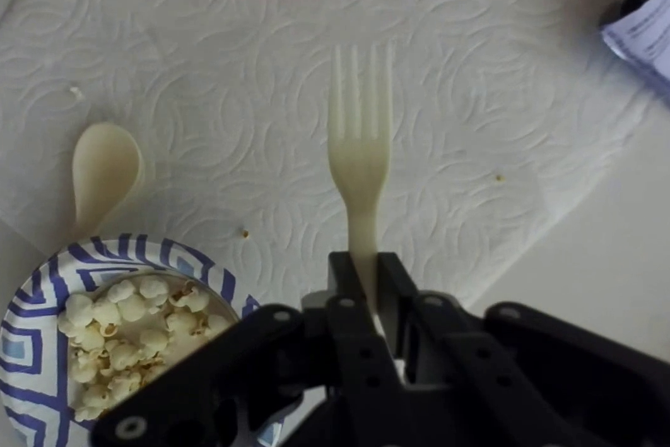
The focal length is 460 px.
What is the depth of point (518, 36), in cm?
21.1
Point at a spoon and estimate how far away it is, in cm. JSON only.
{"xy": [105, 163], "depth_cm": 23.6}
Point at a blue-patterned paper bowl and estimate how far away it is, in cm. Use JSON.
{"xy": [17, 348], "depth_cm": 23.3}
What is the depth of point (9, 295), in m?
0.268
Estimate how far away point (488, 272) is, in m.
0.228
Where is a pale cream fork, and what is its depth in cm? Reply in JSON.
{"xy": [361, 157], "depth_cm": 17.5}
